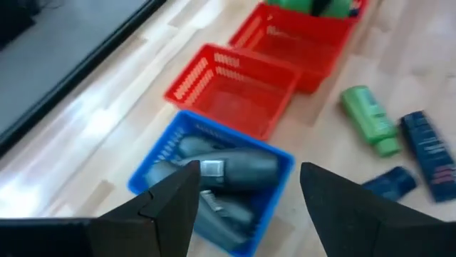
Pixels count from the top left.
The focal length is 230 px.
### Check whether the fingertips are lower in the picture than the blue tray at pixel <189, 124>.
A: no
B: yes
B

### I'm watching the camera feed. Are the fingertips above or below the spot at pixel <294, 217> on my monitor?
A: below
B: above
B

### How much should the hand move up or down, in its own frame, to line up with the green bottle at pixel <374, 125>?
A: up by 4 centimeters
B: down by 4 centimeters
B

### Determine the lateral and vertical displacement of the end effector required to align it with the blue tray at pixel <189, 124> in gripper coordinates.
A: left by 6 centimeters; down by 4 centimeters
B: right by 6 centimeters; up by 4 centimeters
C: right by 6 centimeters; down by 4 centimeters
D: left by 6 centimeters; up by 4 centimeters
A

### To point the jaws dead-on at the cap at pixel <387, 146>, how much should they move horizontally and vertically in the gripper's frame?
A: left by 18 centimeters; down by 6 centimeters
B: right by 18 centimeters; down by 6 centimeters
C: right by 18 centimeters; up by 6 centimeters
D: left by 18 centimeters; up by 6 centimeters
B

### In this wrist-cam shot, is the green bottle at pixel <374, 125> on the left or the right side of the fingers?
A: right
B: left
A

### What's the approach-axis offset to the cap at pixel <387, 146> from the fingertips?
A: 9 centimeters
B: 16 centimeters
B

